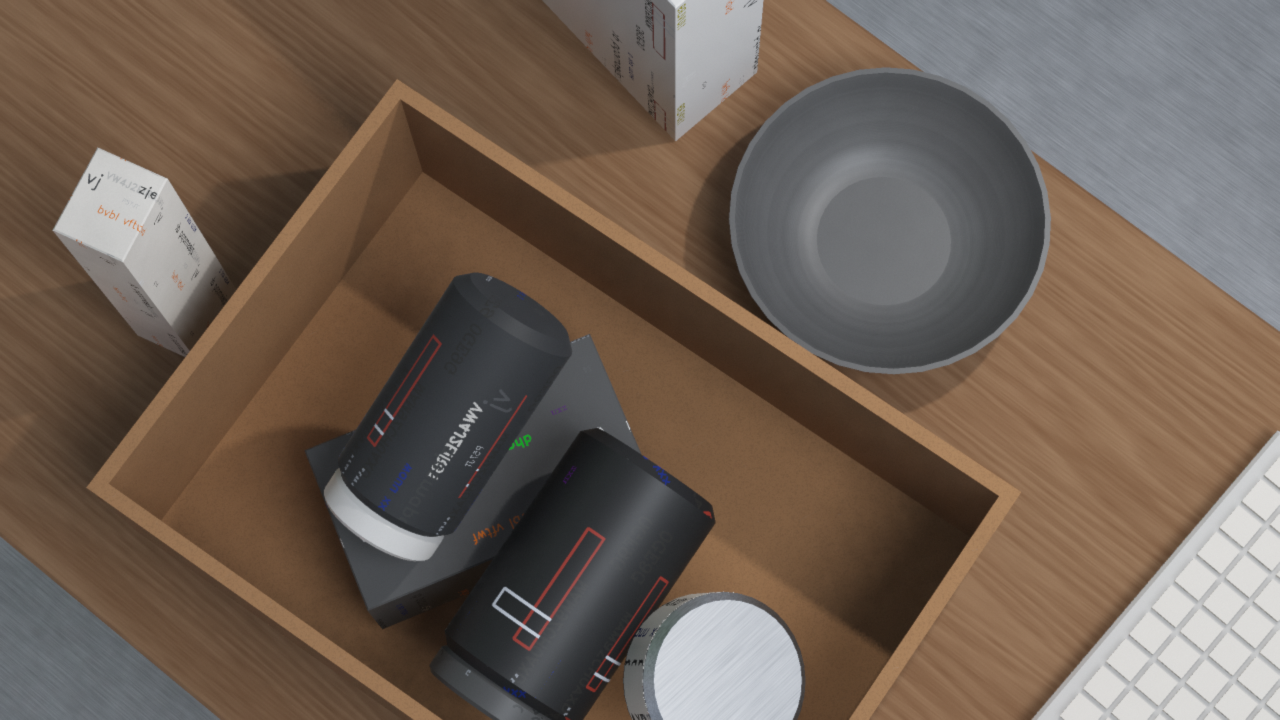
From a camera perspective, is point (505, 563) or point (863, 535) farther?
point (863, 535)

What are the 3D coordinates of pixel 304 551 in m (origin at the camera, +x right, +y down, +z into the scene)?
(-0.180, 0.103, 1.346)

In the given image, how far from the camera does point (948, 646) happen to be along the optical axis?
1.33 meters

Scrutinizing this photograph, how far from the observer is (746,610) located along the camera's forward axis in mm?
1211

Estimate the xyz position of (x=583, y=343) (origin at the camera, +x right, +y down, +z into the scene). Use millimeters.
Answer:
(-29, -9, 1303)

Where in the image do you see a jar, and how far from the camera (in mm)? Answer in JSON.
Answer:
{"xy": [447, 416], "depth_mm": 1202}

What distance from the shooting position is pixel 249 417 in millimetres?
1365

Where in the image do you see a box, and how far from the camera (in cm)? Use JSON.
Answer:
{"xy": [144, 252], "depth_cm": 121.0}

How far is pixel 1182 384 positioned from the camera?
136.6 centimetres

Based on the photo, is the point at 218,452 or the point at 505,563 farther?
the point at 218,452

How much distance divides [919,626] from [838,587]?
12.7cm

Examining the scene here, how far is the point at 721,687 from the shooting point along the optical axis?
1202 millimetres

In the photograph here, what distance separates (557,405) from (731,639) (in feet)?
0.55

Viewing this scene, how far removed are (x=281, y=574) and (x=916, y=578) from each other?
340mm

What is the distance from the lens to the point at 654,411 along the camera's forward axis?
136.3 cm

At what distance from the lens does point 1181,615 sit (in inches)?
51.86

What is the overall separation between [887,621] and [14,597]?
44.10 inches

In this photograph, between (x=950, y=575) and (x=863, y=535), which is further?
(x=863, y=535)

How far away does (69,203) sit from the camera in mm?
1194
